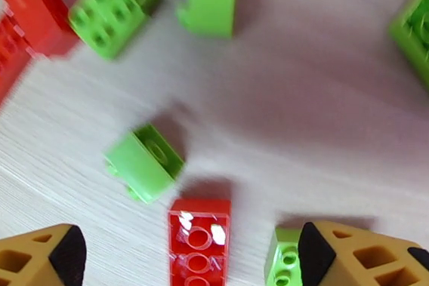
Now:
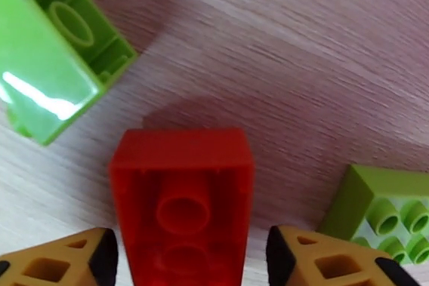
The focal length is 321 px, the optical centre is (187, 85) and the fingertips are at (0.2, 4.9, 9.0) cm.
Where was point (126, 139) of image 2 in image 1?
[178, 204]
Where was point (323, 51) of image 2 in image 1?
[279, 160]
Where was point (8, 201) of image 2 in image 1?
[104, 240]
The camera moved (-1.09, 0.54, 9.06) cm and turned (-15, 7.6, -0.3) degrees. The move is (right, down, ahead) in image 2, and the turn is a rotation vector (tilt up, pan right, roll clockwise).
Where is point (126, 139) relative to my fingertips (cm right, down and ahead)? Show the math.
Match in image 1: (178, 204)
Lens distortion: too large to triangulate
Depth ≈ 8.0 cm
Right of the camera = (x - centre x) × depth / focal length = (126 - 187) × 8.0 / 321 = -1.5 cm
Down from the camera = (y - centre y) × depth / focal length = (139 - 85) × 8.0 / 321 = 1.3 cm
From the fingertips = (right, down, depth) - fingertips = (-1.5, 1.3, 8.0) - (0.2, 4.9, 9.0) = (-1.7, -3.6, -1.0) cm
If I closed now, would that point be between the fingertips? no
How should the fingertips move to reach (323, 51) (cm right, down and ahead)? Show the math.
Match in image 1: (279, 160)
Lens distortion: small
With the camera's turn undone = (279, 160) rotated by (15, -7.6, 0.3) degrees = (232, 74)
Disparity in x = 232 - 323 = -91 px
Pixels from centre = 232 - 187 = 45 px
Depth = (focal length × move right - pixels from centre × move ahead) / disparity = (321 × (-1.09) - 45 × 9.06) / (-91) = (-349.89 - 407.7) / (-91) = -757.59 / (-91) = 8.3 cm
Right of the camera ≈ 3.8 cm
Down from the camera ≈ -0.9 cm
From the fingertips = (right, down, depth) - fingertips = (3.8, -0.9, 8.3) - (0.2, 4.9, 9.0) = (3.6, -5.8, -0.7) cm
If I closed now, would that point be between the fingertips? no
